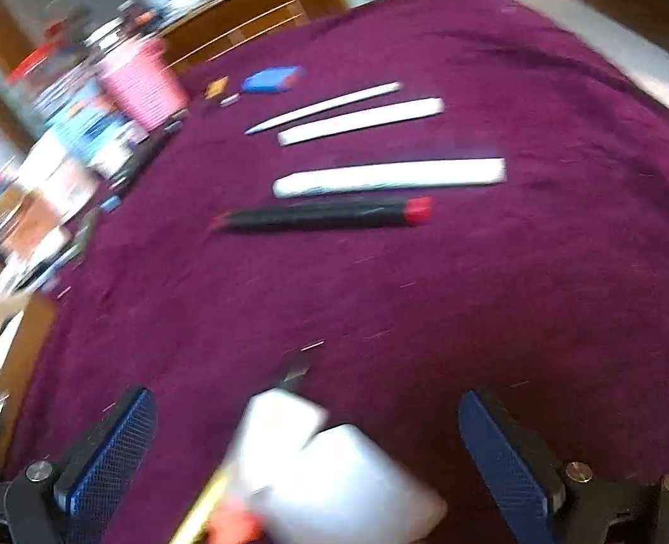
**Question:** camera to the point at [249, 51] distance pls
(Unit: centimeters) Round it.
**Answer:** 58

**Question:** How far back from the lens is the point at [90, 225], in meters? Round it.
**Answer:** 0.39

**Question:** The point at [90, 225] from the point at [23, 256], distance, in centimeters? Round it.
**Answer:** 13

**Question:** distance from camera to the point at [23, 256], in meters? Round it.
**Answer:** 0.39

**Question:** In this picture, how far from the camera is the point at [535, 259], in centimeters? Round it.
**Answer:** 17

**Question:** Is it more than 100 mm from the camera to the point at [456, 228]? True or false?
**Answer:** true

